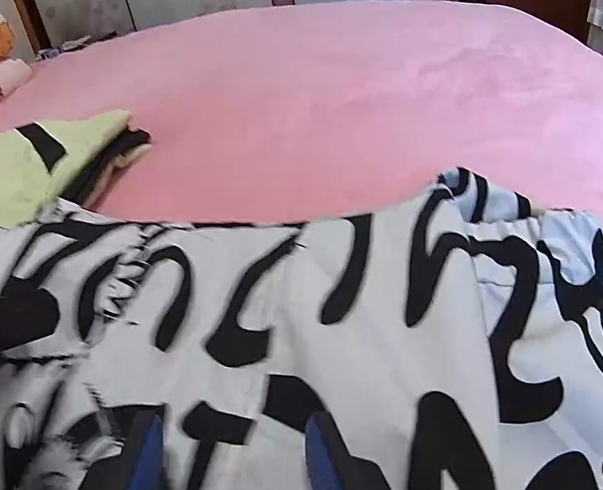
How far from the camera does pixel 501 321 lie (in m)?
0.192

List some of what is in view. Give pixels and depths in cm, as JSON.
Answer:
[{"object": "garment", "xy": [372, 320], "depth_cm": 18.4}]

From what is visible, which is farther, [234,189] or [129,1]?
[129,1]

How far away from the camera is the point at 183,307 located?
0.203m

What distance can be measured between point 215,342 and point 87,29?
7.965 ft

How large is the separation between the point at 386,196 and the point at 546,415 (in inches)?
8.02

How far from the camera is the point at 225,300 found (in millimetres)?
206

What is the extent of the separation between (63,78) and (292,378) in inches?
43.69

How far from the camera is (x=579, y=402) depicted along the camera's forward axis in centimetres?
16.3

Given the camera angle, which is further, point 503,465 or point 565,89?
point 565,89

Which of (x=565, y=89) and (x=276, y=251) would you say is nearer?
(x=276, y=251)

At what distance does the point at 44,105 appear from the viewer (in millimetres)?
760

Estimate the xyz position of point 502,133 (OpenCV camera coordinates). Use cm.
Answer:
(21.2, -12.2, 40.0)

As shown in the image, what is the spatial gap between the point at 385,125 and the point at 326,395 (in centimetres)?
33.4

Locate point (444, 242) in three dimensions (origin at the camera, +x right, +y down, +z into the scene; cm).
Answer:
(7.4, -0.3, 21.0)

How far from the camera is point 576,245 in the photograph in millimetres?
207

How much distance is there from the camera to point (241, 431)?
5.79 inches

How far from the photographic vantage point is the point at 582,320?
186mm
